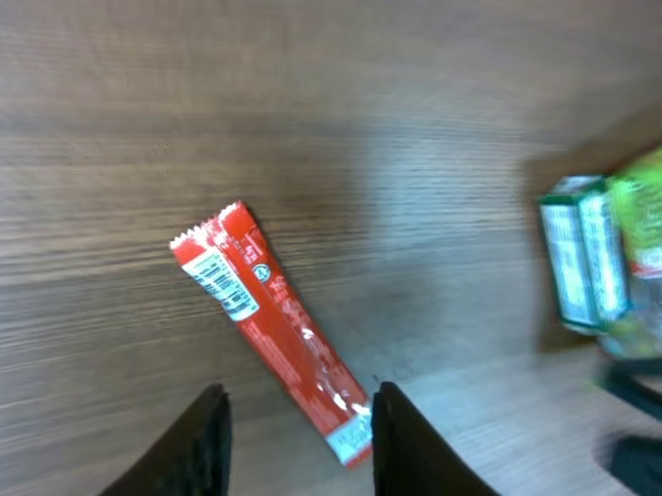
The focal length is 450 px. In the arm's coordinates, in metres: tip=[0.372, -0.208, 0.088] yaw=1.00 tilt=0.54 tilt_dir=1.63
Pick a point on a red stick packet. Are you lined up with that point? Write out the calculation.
Red stick packet: pixel (225, 256)
Spot straight below the gripper: (193, 294)
Offset right in the image ≈ 0.012 m
Offset up in the image ≈ 0.017 m
Image right, in the arm's axes = (cos(yaw), sin(yaw)) = (cos(1.00), sin(1.00)) = (0.540, 0.841)
Image up, in the arm's axes = (-sin(yaw), cos(yaw)) = (-0.841, 0.540)
Move = offset right × image right + offset up × image up = 0.012 × (0.540, 0.841) + 0.017 × (-0.841, 0.540) = (-0.008, 0.019) m
Goal = tip + move = (0.372, -0.208) + (-0.008, 0.019) = (0.364, -0.189) m
Distance to move = √((-0.008)² + 0.019²) = 0.021 m
Lined up (within 0.02 m)? 0.021 ≥ 0.02, so no
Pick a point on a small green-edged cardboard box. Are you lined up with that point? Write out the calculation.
Small green-edged cardboard box: pixel (584, 236)
Spot straight below the gripper: (193, 294)
Offset right in the image ≈ 0.221 m
Offset up in the image ≈ 0.018 m
Image right, in the arm's axes = (cos(yaw), sin(yaw)) = (cos(1.00), sin(1.00)) = (0.540, 0.841)
Image up, in the arm's axes = (-sin(yaw), cos(yaw)) = (-0.841, 0.540)
Move = offset right × image right + offset up × image up = 0.221 × (0.540, 0.841) + 0.018 × (-0.841, 0.540) = (0.104, 0.196) m
Goal = tip + move = (0.372, -0.208) + (0.104, 0.196) = (0.476, -0.012) m
Distance to move = √(0.104² + 0.196²) = 0.222 m
Lined up (within 0.02 m)? 0.222 ≥ 0.02, so no
